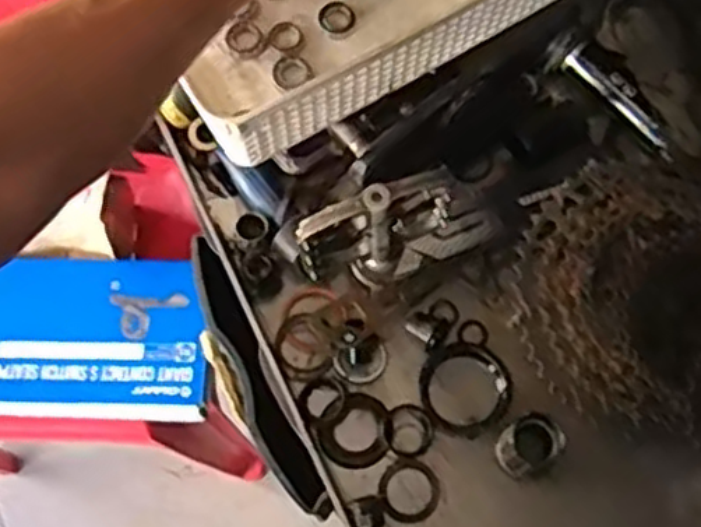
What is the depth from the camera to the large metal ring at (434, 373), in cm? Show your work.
Edges: (465, 341), (465, 438)
Physical size across the view ≈ 6.4 cm
Size in the image = 438 − 341 = 97 px
Focal length ≈ 890 px
Depth = focal length × physical size ÷ size in the image = 890 × 6.4 ÷ 97 = 58.7 cm
